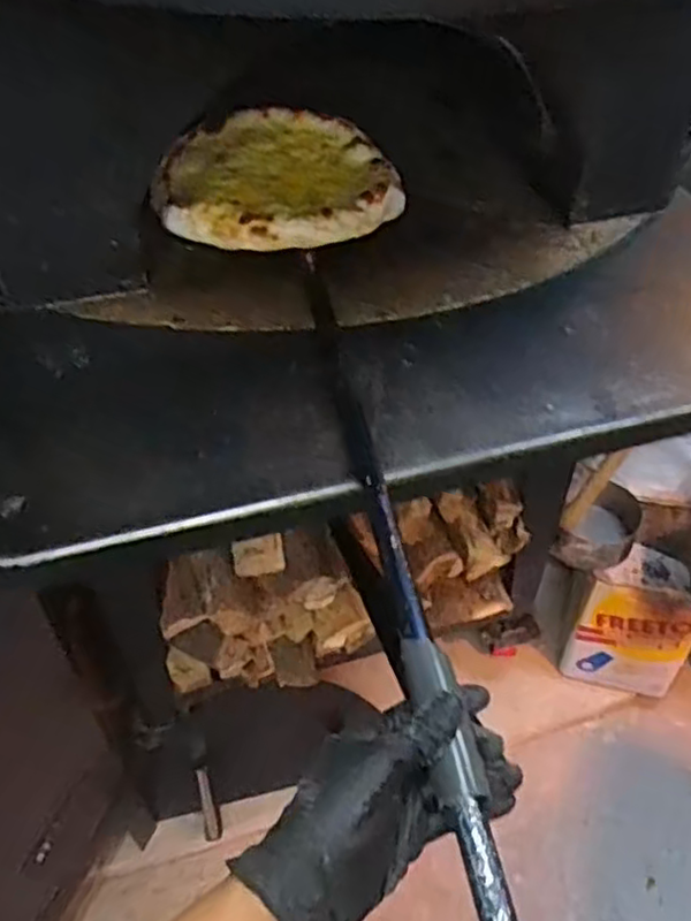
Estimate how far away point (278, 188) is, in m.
0.83
